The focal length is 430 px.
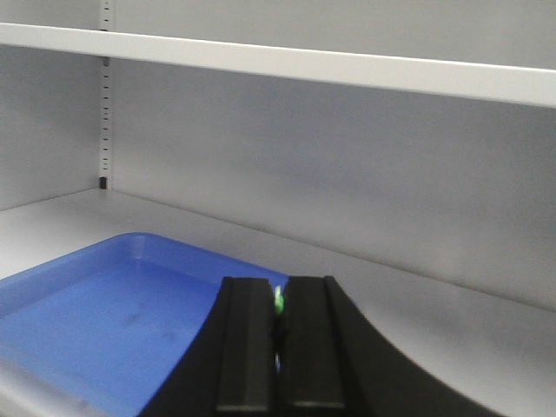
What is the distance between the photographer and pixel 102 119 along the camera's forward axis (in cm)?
81.2

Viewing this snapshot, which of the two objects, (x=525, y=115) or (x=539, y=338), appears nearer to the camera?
(x=539, y=338)

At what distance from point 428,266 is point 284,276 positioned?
0.238 m

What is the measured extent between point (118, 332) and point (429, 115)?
18.13 inches

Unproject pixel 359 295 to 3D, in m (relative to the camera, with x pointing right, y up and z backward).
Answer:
(0.102, -0.128, -0.538)

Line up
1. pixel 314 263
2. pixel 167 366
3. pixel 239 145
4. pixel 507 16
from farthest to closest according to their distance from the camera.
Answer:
pixel 239 145, pixel 314 263, pixel 507 16, pixel 167 366

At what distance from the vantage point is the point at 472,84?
0.770 feet

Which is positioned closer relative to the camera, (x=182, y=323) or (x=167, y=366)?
(x=167, y=366)

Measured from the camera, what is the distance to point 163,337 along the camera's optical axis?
1.341 ft

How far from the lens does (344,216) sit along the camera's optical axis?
65.6cm

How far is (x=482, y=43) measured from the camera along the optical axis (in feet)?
1.754

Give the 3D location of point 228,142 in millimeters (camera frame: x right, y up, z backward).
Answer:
(-82, 88, -717)

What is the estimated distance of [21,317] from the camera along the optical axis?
412mm

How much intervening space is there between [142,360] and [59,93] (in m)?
0.537

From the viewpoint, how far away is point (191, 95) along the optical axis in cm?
73.0

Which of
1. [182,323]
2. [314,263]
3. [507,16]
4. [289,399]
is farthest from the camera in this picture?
[314,263]

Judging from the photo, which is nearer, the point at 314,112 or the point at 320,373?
the point at 320,373

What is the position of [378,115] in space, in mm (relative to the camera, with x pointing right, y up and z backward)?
(142, 112, -608)

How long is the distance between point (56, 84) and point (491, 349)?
2.417ft

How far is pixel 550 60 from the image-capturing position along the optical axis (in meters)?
0.508

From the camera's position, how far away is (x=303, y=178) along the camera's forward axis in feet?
2.206

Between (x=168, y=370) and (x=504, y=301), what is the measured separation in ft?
1.432

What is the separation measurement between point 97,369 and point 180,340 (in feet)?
0.249
